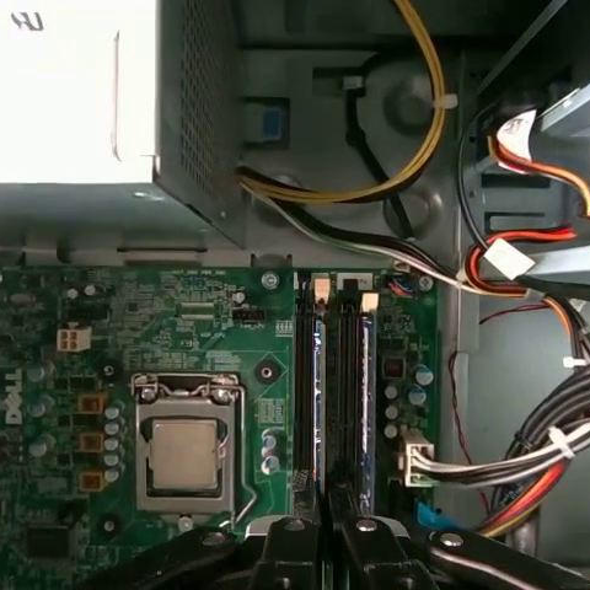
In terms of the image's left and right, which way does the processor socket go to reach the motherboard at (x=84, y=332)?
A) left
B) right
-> A) left
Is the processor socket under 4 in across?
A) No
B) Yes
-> B) Yes
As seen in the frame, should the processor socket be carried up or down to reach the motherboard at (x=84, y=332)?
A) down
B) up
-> B) up
